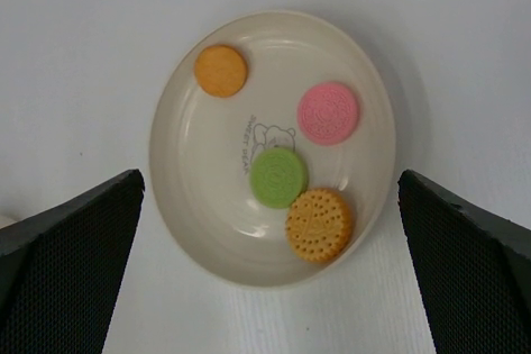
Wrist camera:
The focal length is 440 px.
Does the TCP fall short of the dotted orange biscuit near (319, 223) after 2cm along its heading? Yep
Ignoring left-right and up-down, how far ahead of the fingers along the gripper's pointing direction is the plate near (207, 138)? 13.3cm
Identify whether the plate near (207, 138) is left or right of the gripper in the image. Left
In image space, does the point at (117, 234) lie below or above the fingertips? Below
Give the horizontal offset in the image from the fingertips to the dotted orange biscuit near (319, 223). 3.1cm right
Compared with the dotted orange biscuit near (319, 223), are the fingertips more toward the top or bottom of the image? Top
